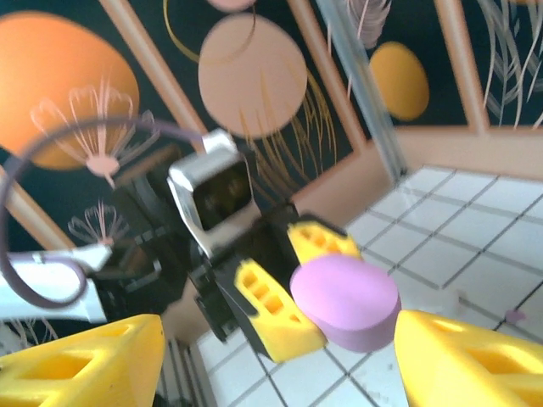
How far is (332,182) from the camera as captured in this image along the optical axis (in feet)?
2.861

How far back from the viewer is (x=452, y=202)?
27.18 inches

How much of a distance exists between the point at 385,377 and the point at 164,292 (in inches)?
13.30

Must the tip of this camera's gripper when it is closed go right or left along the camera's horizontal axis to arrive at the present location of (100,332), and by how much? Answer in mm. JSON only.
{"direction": "left", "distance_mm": 42}

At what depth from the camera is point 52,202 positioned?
2.073ft

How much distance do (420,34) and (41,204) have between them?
31.32 inches

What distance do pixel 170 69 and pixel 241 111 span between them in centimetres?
16.8

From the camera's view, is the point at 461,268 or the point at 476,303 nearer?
the point at 476,303

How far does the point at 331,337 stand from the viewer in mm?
159

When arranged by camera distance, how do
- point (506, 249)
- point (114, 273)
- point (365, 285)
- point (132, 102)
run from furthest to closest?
point (132, 102), point (506, 249), point (114, 273), point (365, 285)

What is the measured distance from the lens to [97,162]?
0.648 meters

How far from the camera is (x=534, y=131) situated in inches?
22.69

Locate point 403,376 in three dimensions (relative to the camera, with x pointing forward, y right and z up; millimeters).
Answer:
(88, 35, -45)

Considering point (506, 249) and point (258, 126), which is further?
point (258, 126)

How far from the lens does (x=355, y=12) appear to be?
0.744 metres

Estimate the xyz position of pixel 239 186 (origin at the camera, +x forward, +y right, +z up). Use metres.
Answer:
(0.208, -0.020, 0.013)

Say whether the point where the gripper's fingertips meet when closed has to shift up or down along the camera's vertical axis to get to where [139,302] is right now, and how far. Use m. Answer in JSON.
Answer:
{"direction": "down", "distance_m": 0.053}

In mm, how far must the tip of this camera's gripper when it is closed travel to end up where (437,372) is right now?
40

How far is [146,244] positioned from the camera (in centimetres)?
28.9

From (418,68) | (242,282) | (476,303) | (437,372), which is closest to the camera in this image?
(437,372)

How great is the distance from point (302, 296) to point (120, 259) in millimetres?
204

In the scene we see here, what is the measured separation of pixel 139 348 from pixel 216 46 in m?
0.720

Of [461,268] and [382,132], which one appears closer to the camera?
[461,268]

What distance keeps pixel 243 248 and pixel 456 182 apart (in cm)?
67.1

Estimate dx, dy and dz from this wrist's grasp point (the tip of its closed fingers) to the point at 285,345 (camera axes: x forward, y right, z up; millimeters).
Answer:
(79, 5, -37)

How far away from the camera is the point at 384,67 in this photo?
773 mm

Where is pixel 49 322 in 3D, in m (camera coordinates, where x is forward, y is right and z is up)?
(0.661, -0.442, -0.231)
